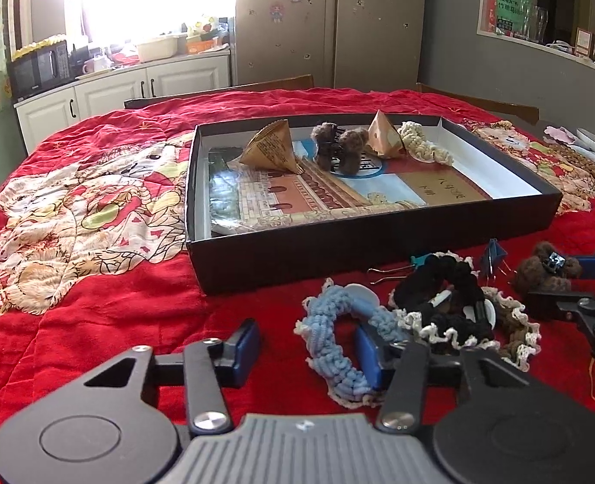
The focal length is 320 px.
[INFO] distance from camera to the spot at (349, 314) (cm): 16.8
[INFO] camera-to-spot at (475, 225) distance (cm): 21.0
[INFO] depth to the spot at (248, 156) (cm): 29.8
